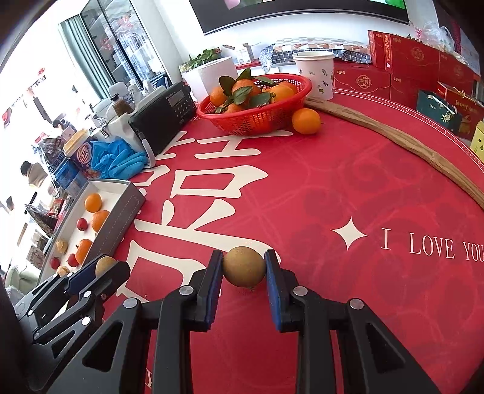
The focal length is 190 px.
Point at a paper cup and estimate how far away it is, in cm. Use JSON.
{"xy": [315, 65], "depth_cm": 20.9}
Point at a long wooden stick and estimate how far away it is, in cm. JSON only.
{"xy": [394, 134], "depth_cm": 16.0}
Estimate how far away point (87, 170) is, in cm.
31.8
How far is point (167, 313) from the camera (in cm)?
6.1
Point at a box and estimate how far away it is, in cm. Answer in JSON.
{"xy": [363, 78], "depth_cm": 78.5}
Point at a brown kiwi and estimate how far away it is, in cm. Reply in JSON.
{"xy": [244, 267], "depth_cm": 10.4}
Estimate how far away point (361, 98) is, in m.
0.242
